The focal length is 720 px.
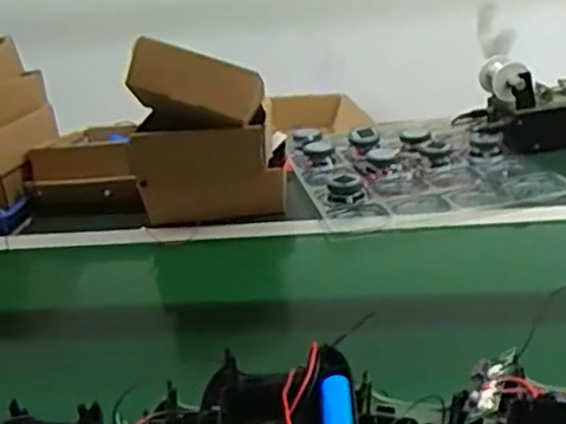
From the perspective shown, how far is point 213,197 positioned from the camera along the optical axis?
40.57 inches

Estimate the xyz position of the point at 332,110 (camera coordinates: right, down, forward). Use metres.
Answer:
(0.170, -0.348, 2.460)

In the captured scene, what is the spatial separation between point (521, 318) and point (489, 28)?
72.36 inches

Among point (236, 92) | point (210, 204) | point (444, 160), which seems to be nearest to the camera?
point (236, 92)

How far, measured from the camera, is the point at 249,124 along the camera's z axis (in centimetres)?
100.1

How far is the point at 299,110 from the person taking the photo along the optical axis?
2.460m

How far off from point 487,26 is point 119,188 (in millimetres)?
1679

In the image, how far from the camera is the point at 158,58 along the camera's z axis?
0.909m

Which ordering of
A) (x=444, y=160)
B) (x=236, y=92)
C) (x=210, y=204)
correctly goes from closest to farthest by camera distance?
(x=236, y=92) → (x=210, y=204) → (x=444, y=160)

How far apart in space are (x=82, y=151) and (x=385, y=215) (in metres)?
0.468

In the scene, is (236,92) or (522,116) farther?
(522,116)

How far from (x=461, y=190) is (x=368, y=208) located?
142 millimetres

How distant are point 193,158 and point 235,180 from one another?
6.9 cm

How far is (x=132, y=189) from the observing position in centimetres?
108.0

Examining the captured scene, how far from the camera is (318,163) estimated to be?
1206 millimetres

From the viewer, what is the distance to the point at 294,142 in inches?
48.97

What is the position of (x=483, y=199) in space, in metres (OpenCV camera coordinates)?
(0.283, -0.018, 1.013)

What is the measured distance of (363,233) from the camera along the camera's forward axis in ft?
3.194

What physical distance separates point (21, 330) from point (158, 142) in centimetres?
31.2

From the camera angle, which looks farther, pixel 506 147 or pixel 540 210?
pixel 506 147

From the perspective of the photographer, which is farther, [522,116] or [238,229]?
[522,116]

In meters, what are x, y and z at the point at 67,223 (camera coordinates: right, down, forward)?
(-0.333, 0.018, 1.109)

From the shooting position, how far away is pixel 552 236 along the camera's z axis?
0.930 metres
